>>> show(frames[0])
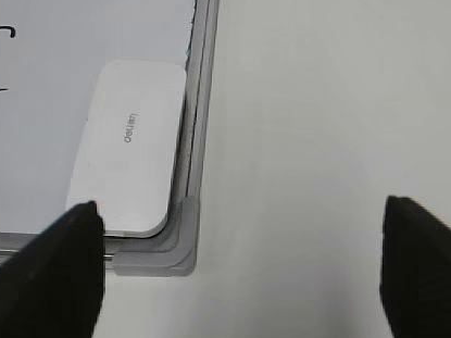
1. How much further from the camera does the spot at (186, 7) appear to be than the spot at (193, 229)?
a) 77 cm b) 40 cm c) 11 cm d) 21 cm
c) 11 cm
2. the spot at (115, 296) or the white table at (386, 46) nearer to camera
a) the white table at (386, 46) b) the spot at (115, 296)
b) the spot at (115, 296)
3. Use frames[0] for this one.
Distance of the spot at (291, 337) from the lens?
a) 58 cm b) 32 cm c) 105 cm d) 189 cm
b) 32 cm
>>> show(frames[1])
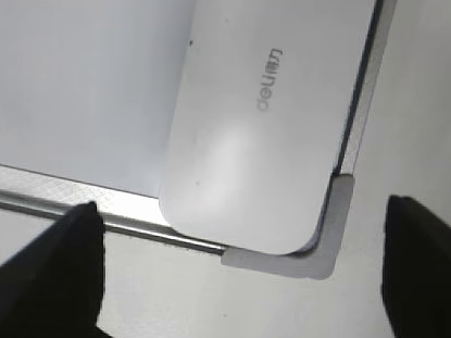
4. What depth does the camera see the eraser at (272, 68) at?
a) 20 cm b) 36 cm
a) 20 cm
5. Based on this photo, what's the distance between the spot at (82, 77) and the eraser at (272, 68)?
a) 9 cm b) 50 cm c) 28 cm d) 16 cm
a) 9 cm
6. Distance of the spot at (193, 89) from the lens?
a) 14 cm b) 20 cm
b) 20 cm
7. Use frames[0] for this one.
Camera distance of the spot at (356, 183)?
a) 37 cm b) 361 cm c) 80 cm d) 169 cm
a) 37 cm
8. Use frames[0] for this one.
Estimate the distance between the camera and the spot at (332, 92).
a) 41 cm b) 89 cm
a) 41 cm
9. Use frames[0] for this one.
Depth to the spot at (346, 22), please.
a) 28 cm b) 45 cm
b) 45 cm
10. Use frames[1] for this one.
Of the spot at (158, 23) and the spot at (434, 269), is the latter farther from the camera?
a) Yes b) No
b) No
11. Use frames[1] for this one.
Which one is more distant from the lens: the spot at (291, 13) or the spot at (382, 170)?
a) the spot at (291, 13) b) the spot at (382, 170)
b) the spot at (382, 170)
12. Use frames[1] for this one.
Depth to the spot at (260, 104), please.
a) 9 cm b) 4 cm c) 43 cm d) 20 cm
d) 20 cm
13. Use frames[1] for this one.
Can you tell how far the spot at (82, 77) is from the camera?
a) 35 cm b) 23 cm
b) 23 cm
